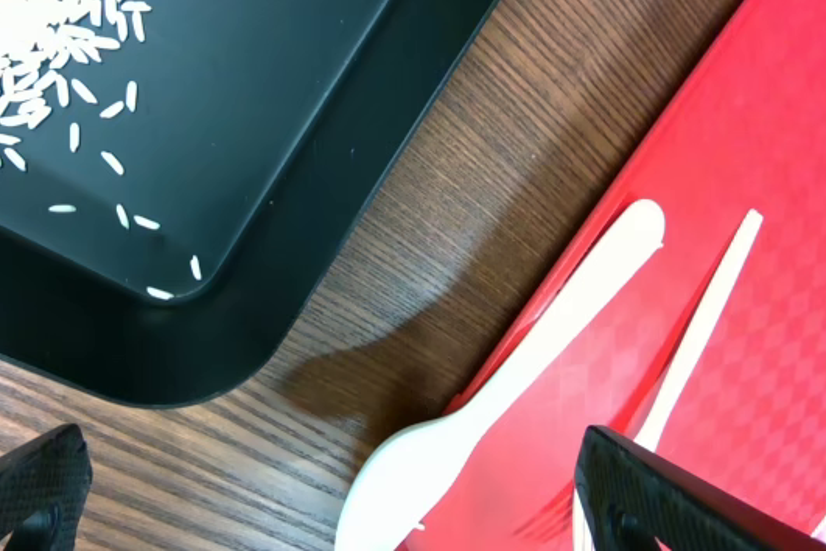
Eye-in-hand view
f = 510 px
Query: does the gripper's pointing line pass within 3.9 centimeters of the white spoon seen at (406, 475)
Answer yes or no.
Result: No.
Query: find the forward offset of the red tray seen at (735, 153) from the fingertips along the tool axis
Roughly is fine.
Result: Approximately 12 centimeters.
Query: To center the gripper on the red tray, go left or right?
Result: Right.
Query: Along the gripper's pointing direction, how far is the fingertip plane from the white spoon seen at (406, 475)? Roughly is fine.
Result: Approximately 4 centimeters.
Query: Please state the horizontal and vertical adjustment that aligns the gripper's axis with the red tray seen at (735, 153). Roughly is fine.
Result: Right by 15 centimeters, then up by 3 centimeters.
